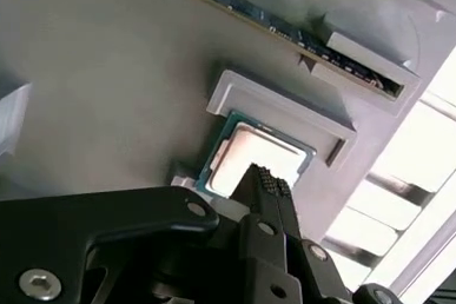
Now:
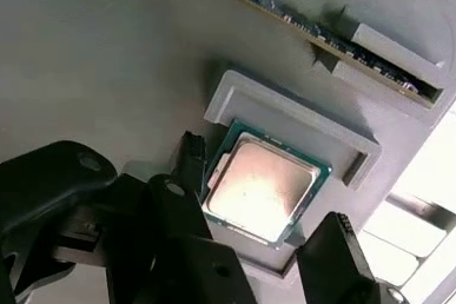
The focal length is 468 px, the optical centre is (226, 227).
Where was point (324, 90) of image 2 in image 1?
[308, 86]
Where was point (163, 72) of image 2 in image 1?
[171, 71]
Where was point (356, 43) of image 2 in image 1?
[330, 47]
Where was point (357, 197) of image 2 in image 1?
[338, 176]
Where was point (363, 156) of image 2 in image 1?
[342, 141]
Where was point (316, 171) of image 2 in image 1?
[302, 155]
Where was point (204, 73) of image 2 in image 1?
[205, 73]
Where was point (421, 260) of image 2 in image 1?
[399, 233]
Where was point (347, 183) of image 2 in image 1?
[329, 164]
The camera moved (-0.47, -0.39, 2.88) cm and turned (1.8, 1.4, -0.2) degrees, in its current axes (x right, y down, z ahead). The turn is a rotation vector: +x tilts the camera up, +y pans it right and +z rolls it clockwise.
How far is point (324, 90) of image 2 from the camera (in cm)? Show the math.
In image 1: (308, 86)
Lens distortion: small
With the camera's turn undone = (308, 86) rotated by (-1.8, -1.4, 0.2) degrees = (296, 103)
Parallax in x = 296 - 324 = -28 px
Pixels from centre = 296 - 226 = 70 px
Depth = (focal length * move right - pixels from centre * move ahead) / parallax = (468 * (-0.47) - 70 * 2.88) / (-28) = (-219.96 - 201.6) / (-28) = -421.56 / (-28) = 15.1 cm
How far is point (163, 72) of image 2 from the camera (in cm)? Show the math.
In image 1: (171, 71)
Lens distortion: small
With the camera's turn undone = (171, 71) rotated by (-1.8, -1.4, 0.2) degrees = (160, 87)
Parallax in y = 87 - 72 = 15 px
Pixels from centre = 87 - 227 = -140 px
Depth = (focal length * move down - pixels from centre * move ahead) / parallax = (468 * (-0.39) - (-140) * 2.88) / 15 = (-182.52 - (-403.2)) / 15 = 220.68 / 15 = 14.7 cm
